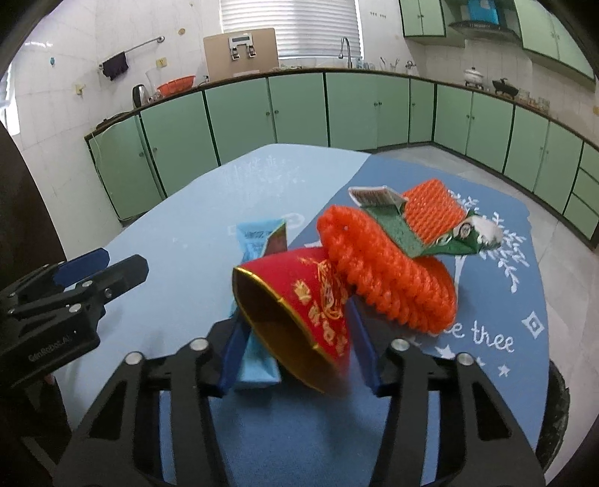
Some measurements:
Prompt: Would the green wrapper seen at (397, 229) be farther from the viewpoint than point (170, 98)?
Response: No.

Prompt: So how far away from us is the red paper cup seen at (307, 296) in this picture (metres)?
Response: I'd estimate 0.105 metres.

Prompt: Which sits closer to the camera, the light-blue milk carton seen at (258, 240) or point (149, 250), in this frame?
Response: The light-blue milk carton seen at (258, 240) is closer to the camera.

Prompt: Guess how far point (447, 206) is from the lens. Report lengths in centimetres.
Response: I'd estimate 21.6 centimetres.

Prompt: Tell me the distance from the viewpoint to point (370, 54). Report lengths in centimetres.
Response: 170.5 centimetres, roughly.

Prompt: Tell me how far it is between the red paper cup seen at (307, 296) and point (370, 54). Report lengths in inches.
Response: About 106.1 inches, straight-line.

